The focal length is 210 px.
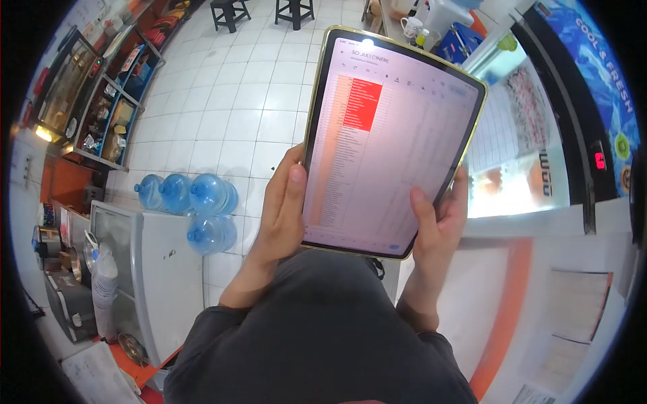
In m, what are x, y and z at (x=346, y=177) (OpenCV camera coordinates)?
(0.019, -0.021, 0.213)

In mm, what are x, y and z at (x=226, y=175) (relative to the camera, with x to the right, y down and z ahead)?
(-847, -179, 1560)

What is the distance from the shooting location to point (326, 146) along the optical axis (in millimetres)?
196

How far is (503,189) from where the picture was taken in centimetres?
39.1

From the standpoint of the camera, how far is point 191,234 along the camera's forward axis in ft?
3.299

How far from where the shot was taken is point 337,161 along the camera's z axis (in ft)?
0.669

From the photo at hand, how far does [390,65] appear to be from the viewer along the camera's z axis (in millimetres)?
148

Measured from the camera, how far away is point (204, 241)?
1105 millimetres

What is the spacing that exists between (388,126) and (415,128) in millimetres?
27

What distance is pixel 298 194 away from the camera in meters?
0.207

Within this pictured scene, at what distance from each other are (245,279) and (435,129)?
0.322 metres

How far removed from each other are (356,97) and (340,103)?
15 mm

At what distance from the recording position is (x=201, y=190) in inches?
43.74

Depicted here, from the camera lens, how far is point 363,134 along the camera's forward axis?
0.613 feet

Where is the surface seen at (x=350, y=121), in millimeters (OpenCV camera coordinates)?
(20, -69, 180)

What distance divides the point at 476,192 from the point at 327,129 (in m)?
0.507

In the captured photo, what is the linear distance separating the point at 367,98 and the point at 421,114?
0.053m
